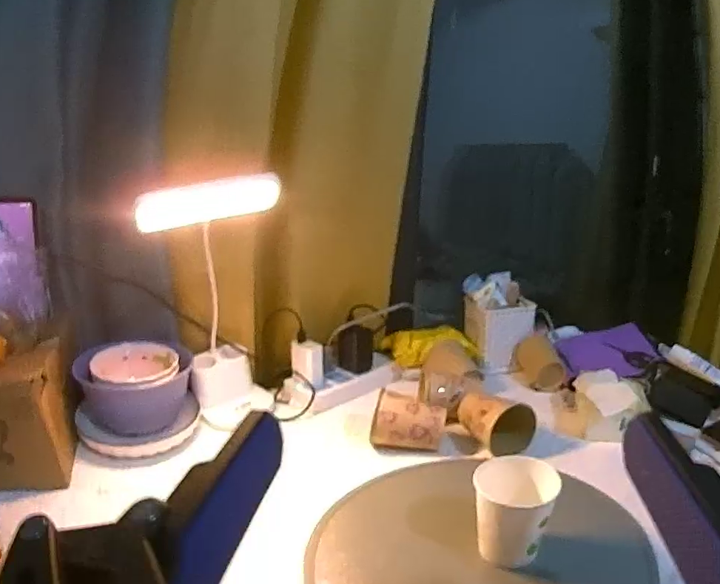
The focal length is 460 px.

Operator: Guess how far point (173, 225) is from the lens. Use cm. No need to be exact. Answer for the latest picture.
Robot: The range from the camera to point (173, 225) is 43 cm.
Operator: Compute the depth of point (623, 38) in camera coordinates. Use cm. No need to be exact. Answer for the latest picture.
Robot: Point (623, 38) lies at roughly 106 cm from the camera.
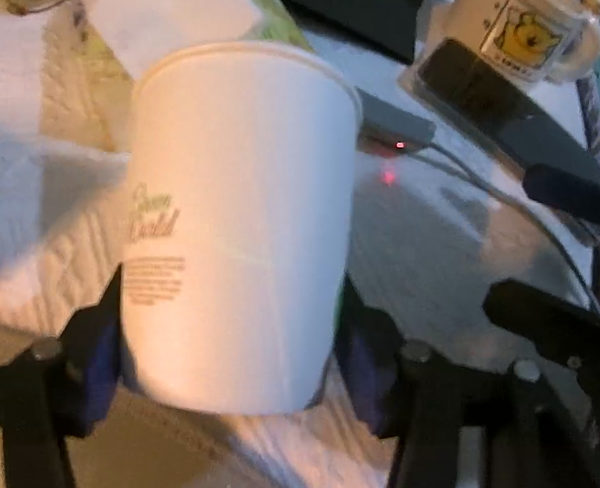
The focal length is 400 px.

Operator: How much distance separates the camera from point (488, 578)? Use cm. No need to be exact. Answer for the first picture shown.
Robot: The estimated depth of point (488, 578) from the camera is 31 cm.
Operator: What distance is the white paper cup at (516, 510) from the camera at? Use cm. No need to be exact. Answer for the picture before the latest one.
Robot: In camera coordinates, the white paper cup at (516, 510) has a depth of 29 cm.
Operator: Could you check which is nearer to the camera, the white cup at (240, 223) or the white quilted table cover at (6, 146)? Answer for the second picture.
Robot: For the white cup at (240, 223) versus the white quilted table cover at (6, 146), closer to the camera is the white cup.
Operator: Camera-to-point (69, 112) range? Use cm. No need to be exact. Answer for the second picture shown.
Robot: The range from the camera to point (69, 112) is 16 cm.
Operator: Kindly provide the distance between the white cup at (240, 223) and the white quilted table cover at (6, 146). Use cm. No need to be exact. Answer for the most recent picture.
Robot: Going straight from the white cup at (240, 223) to the white quilted table cover at (6, 146) covers 15 cm.
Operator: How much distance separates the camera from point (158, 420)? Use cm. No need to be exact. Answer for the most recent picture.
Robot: Point (158, 420) has a depth from the camera of 12 cm.
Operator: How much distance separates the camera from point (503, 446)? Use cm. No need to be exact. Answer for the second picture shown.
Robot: The distance from the camera to point (503, 446) is 7 cm.
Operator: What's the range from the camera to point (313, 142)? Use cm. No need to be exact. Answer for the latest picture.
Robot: The distance from the camera to point (313, 142) is 9 cm.
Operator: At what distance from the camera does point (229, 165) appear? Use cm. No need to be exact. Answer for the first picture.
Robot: By my estimate, point (229, 165) is 54 cm from the camera.
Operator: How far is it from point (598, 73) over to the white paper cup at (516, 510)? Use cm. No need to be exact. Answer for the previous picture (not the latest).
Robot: Measured in 3D, the distance from point (598, 73) to the white paper cup at (516, 510) is 125 cm.
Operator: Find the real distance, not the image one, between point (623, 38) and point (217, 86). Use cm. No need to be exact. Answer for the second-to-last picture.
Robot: The direct distance between point (623, 38) and point (217, 86) works out to 124 cm.
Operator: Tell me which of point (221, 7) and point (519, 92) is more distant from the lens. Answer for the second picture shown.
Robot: Between point (221, 7) and point (519, 92), the one lying at greater depth is point (519, 92).
